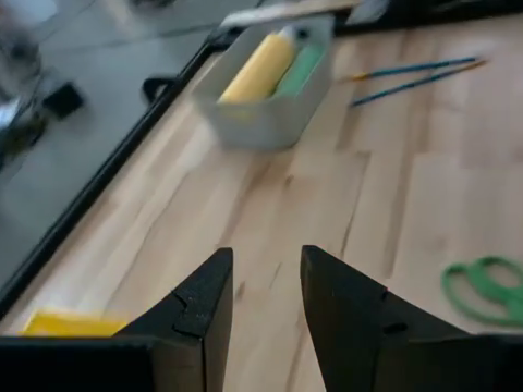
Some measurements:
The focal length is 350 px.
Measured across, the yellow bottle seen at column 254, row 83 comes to 50 mm.
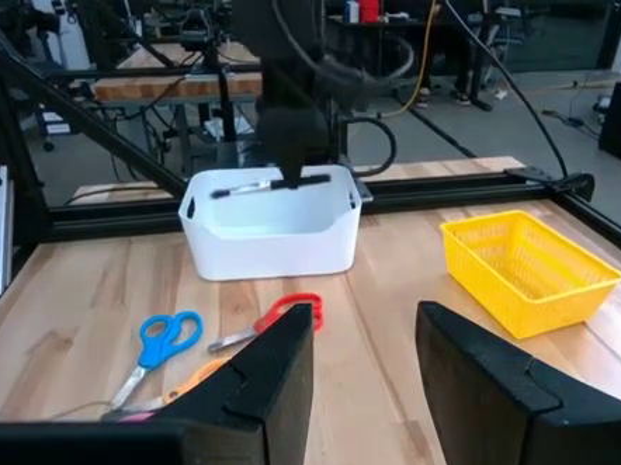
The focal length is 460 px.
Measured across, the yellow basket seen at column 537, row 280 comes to 158 mm.
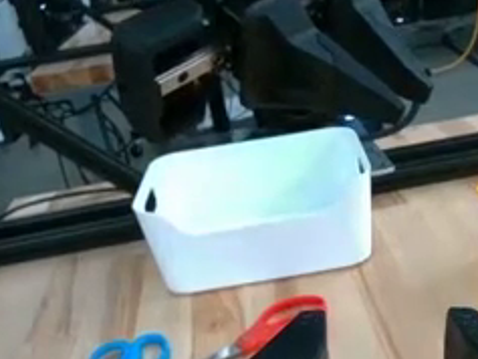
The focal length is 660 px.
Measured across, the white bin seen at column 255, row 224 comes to 186 mm.
